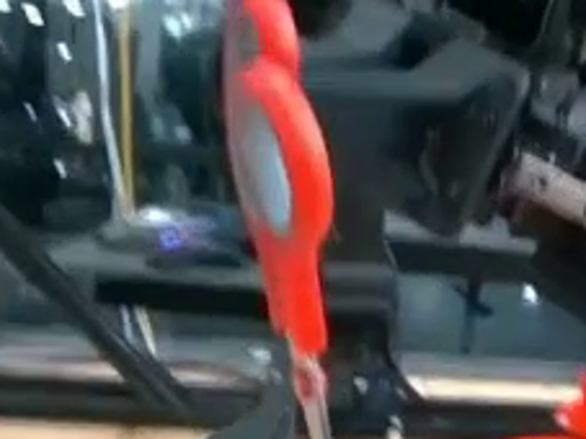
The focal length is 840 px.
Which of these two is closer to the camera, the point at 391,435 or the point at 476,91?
the point at 476,91

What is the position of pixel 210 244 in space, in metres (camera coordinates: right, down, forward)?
(-0.100, 0.034, 1.111)

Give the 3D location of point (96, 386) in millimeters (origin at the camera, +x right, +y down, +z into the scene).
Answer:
(-167, 147, 757)

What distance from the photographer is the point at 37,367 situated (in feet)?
2.63

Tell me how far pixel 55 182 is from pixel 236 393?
3150 mm

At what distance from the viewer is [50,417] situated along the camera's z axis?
2.383 feet

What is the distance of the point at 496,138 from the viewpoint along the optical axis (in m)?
0.24

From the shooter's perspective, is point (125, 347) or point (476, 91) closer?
point (476, 91)

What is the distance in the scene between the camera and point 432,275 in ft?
3.42

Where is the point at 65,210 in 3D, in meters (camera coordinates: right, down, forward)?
(-0.934, -0.026, 3.754)

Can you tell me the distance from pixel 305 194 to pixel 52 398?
0.60 meters

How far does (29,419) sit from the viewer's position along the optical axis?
0.72m

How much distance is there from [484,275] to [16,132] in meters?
3.05

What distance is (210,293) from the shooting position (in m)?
1.04

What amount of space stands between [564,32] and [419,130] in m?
0.09

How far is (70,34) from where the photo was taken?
3655 millimetres

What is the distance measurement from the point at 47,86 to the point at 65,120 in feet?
0.49

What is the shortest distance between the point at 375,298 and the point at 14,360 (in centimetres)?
34.9

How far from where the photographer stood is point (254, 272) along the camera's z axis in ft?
3.50

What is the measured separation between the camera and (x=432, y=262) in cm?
104.2
